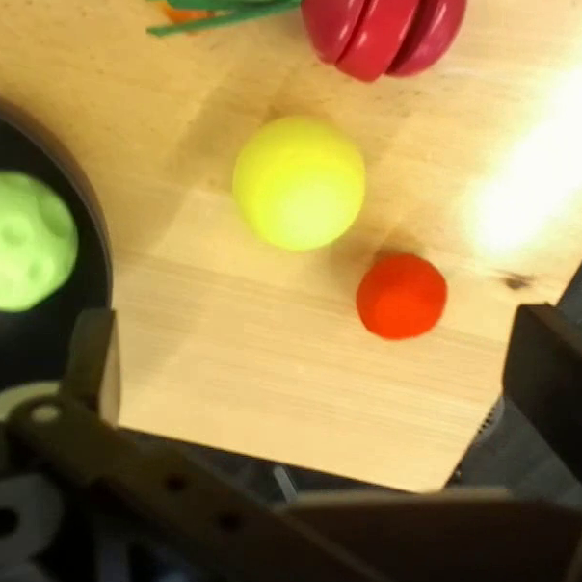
Question: which is deeper the yellow ball at (301, 172) or the red fruit at (403, 288)
A) the yellow ball B) the red fruit
Answer: B

Question: need width of the yellow ball at (301, 172)
A) 89 mm B) 37 mm C) 24 mm D) 58 mm
Answer: D

Question: is the red fruit at (403, 288) thinner than 76 mm across
A) No B) Yes
Answer: B

